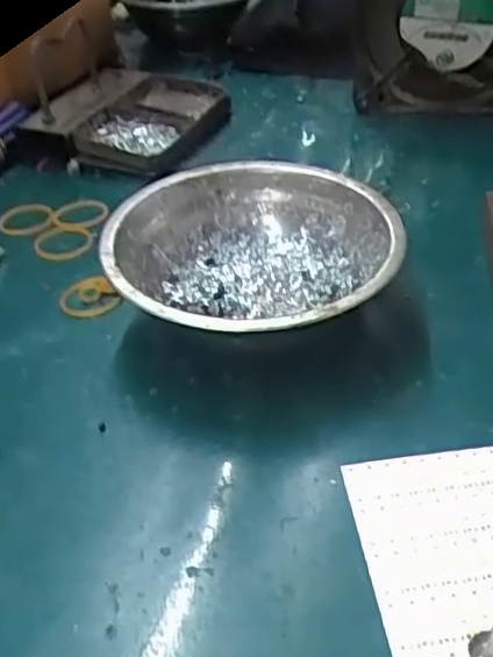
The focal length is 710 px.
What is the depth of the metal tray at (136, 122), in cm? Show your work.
Endpoints: (17, 136), (231, 102)
Physical size ≈ 14.3 cm
Size in pixels = sqrt((231 - 17)^2 + (136 - 102)^2) = 217 px
Distance from the camera = focal length * physical size / size in pixels = 710 * 14.3 / 217 = 46.8 cm
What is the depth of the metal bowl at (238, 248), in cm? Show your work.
Endpoints: (98, 248), (407, 248)
Physical size ≈ 13.8 cm
Size in pixels = 407 - 98 = 309 px
Distance from the camera = focal length * physical size / size in pixels = 710 * 13.8 / 309 = 31.7 cm
